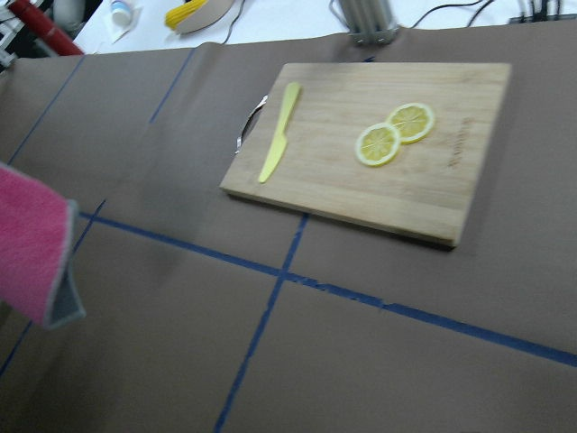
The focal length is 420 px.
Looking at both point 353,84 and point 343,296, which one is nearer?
point 343,296

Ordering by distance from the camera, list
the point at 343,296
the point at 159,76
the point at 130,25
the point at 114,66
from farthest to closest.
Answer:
the point at 130,25 > the point at 114,66 > the point at 159,76 > the point at 343,296

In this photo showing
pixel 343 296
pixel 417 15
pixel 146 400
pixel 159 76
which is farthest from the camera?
pixel 159 76

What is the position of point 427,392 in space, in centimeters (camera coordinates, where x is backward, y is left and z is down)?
(-37.9, -12.6, 16.2)

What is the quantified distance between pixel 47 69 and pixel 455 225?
1.154m

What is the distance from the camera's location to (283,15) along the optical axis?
0.926m

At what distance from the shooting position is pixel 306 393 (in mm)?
425

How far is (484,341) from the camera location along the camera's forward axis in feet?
1.245

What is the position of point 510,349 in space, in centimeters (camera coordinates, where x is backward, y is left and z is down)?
(-36.8, -19.6, 11.9)

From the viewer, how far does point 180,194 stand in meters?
0.655

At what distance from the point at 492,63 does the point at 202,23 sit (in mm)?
792

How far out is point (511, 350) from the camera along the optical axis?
1.205ft

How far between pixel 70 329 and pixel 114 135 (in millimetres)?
385

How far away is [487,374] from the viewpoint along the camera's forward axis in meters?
0.366

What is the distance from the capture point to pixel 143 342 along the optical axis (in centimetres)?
54.7

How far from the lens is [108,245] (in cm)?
66.9

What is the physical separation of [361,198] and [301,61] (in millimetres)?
304

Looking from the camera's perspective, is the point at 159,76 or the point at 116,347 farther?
the point at 159,76

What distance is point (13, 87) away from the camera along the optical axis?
117.3 cm

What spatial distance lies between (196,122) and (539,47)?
0.515m

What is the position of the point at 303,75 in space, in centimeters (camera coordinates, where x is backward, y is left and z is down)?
(-63.7, -2.1, -21.3)

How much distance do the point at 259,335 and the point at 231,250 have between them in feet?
0.416

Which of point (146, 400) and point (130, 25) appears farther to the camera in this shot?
point (130, 25)
